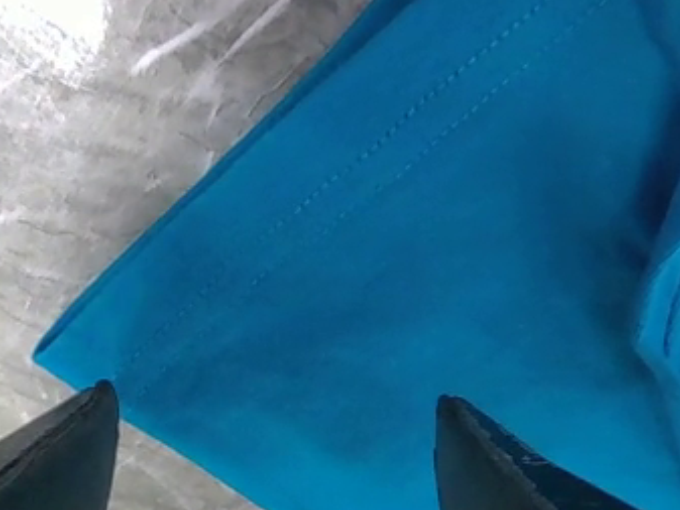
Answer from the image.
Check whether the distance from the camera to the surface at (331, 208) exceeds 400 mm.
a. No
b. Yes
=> a
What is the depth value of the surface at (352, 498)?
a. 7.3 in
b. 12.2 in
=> a
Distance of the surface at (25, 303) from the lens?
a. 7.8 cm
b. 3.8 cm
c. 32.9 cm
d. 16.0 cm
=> d
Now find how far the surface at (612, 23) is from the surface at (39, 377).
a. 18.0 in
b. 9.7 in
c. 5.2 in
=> c
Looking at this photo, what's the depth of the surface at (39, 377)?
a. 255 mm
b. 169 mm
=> b
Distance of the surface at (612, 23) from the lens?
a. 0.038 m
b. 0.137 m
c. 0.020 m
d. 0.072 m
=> b
